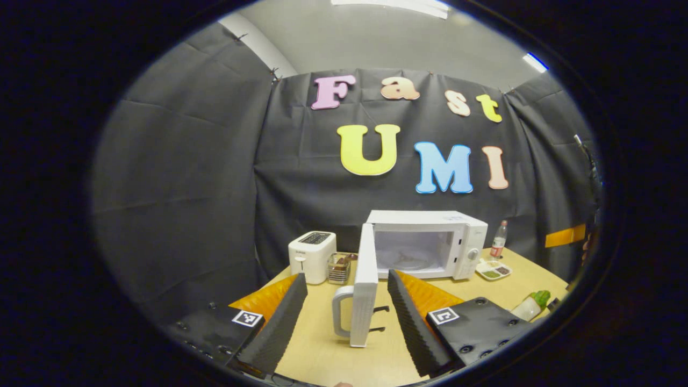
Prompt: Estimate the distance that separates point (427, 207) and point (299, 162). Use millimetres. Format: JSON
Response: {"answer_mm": 798}

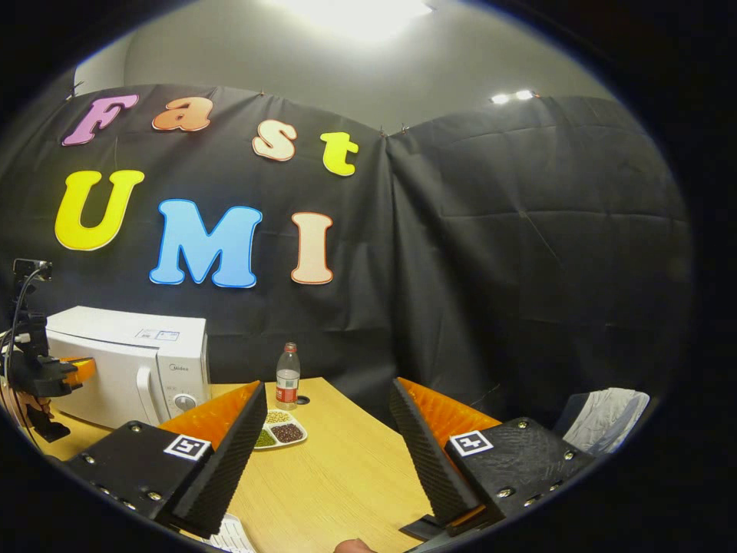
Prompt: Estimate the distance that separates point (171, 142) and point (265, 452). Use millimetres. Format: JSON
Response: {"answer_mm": 1032}

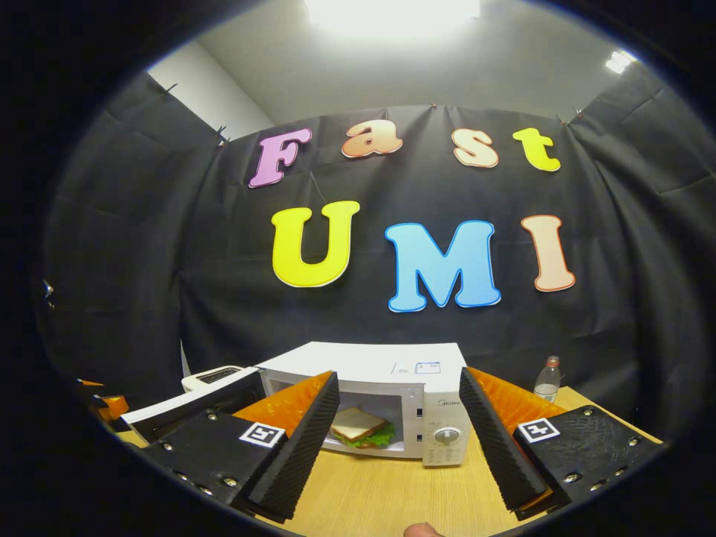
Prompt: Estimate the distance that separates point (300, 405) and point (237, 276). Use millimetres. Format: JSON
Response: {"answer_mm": 805}

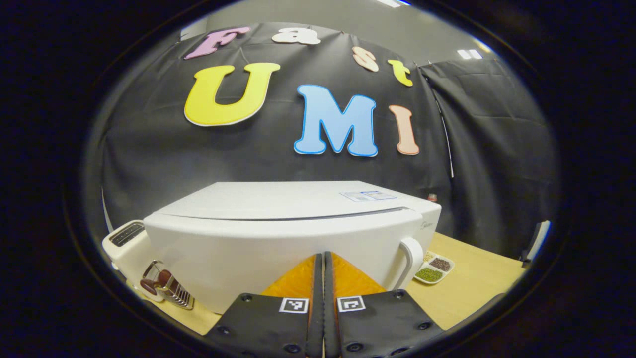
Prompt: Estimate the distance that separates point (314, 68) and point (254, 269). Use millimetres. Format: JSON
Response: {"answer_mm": 800}

